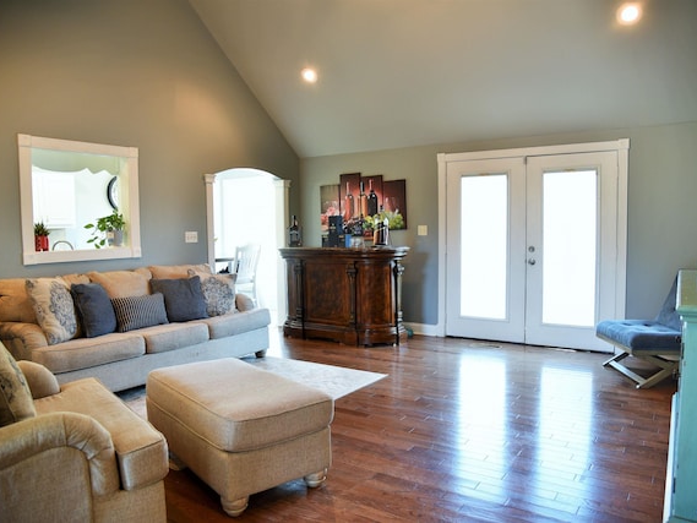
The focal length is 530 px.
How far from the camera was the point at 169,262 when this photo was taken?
17.9ft

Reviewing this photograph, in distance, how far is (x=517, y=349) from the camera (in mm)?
5416

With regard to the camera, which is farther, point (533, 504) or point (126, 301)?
point (126, 301)

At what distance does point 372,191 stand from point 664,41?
3.30 meters

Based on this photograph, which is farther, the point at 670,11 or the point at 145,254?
the point at 145,254

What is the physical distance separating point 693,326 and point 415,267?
4.34 m

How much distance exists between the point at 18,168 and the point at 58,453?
3.21 m

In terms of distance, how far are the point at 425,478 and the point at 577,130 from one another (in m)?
3.95

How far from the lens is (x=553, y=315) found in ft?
18.0

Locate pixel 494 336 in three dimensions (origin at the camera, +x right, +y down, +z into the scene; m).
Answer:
(1.60, 0.82, 5.81)

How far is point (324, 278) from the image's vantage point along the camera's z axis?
596cm

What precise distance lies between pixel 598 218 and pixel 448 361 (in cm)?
204

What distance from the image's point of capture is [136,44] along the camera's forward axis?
16.6 feet

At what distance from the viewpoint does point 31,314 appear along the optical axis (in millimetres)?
3996

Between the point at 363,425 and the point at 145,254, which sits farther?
the point at 145,254

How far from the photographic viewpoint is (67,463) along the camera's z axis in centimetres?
184

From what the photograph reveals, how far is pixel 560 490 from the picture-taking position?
255 cm

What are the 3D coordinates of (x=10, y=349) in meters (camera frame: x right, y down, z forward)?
(-2.40, 0.63, 3.81)

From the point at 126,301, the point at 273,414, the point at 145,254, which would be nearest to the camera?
the point at 273,414

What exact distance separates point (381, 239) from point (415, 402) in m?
2.34

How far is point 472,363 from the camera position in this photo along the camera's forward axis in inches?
193

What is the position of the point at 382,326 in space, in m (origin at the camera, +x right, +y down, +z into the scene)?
(0.37, 0.70, 5.71)

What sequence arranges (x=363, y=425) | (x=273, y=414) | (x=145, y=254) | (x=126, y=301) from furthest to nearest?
(x=145, y=254)
(x=126, y=301)
(x=363, y=425)
(x=273, y=414)
